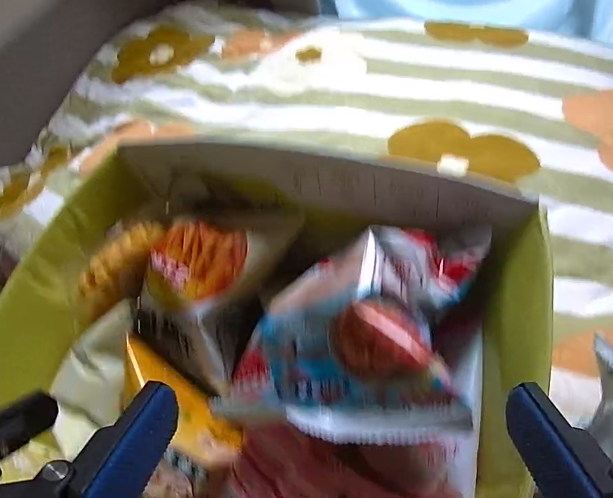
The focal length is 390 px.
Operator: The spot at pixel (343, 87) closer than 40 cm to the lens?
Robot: Nope.
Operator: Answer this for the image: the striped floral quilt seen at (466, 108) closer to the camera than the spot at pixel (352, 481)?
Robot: Nope.
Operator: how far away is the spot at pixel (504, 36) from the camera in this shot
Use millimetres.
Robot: 772 mm.
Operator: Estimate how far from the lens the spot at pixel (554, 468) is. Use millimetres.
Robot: 68 mm.
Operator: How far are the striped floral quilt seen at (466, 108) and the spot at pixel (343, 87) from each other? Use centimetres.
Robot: 26.3 cm.
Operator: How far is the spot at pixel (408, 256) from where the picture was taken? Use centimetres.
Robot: 17.1 cm.
